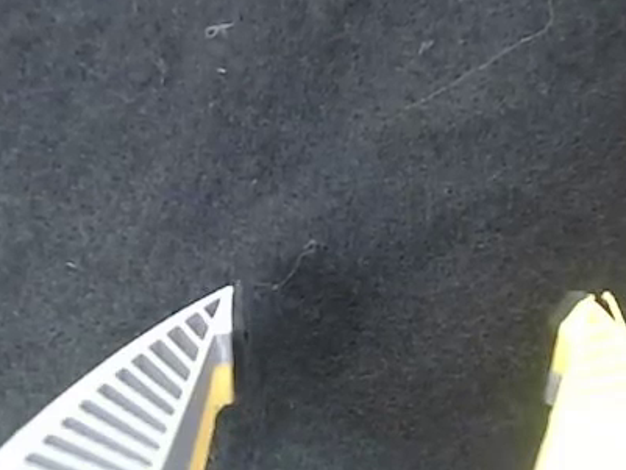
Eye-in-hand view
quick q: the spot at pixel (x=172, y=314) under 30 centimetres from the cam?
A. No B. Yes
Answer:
B
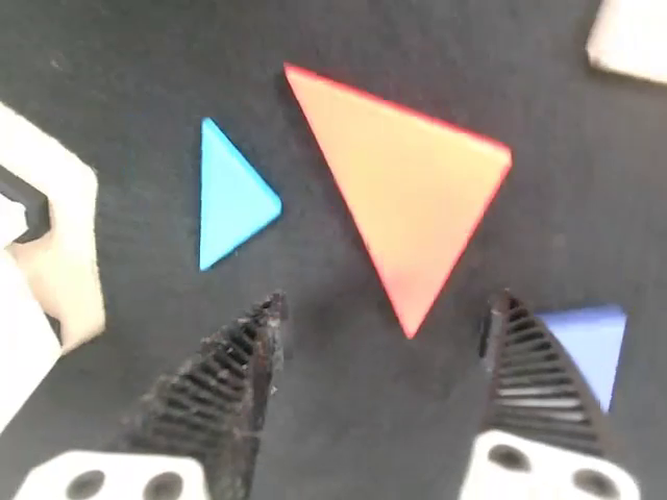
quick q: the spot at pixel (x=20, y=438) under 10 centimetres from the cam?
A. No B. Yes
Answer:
A
